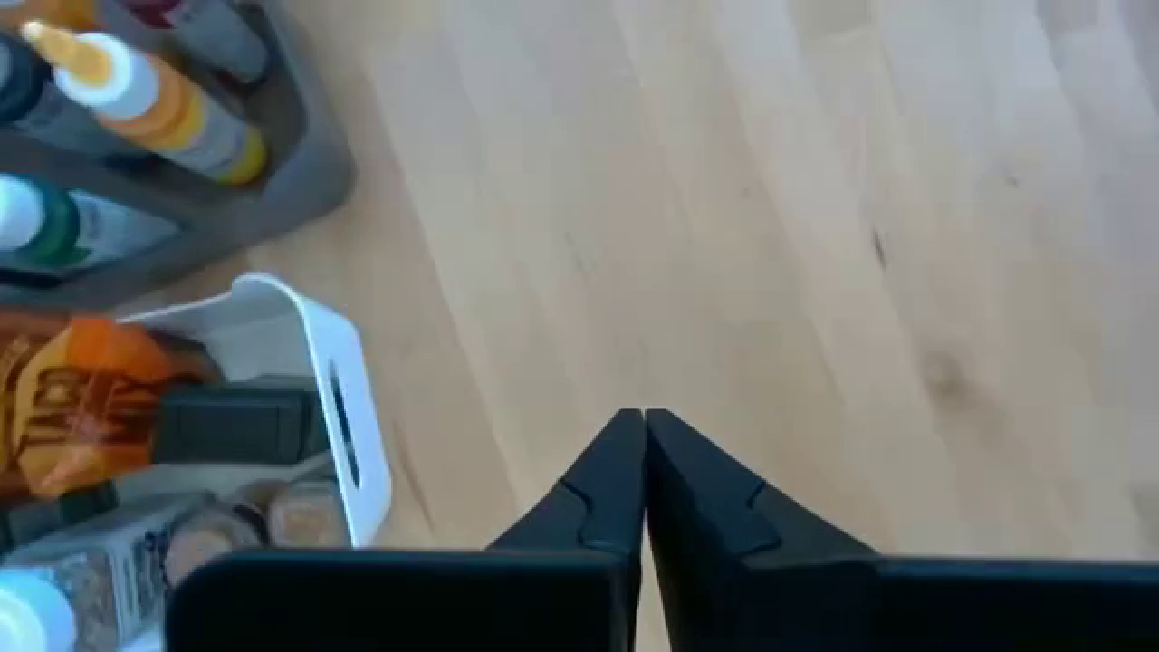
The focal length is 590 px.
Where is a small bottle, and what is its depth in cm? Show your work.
Position in the image: (151, 105)
Opposite edges: (122, 135), (163, 62)
Size in pixels = sqrt((163 - 122)^2 + (135 - 62)^2) = 84 px
Physical size: about 3.3 cm
Distance from the camera = focal length * physical size / size in pixels = 590 * 3.3 / 84 = 23.2 cm
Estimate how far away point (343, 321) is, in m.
0.293
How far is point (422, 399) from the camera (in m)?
0.315
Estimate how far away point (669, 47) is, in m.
0.327
